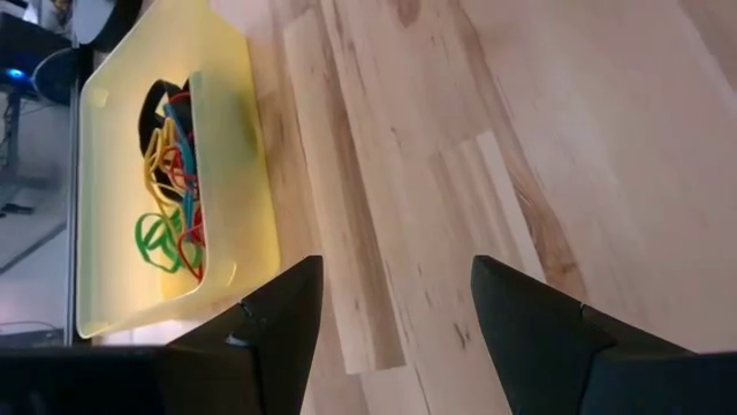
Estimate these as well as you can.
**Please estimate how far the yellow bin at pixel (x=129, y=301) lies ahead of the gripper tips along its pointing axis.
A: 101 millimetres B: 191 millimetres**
B

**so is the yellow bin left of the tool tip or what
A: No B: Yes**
B

